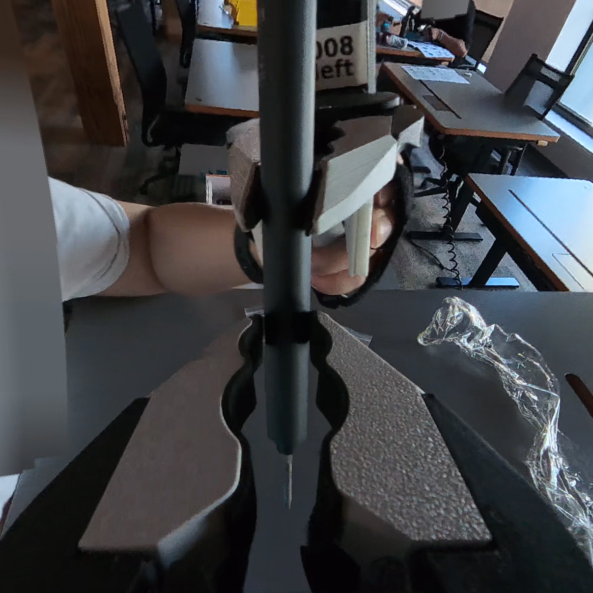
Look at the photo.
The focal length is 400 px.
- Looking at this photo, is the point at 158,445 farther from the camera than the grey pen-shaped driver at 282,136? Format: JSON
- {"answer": false}
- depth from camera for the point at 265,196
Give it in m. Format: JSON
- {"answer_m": 0.127}
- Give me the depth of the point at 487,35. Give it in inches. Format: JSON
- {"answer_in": 158.4}
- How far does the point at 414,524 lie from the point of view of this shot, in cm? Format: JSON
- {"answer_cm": 6.2}
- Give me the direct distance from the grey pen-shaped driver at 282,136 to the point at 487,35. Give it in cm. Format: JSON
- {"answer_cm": 483.5}
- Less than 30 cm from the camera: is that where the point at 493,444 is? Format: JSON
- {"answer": false}
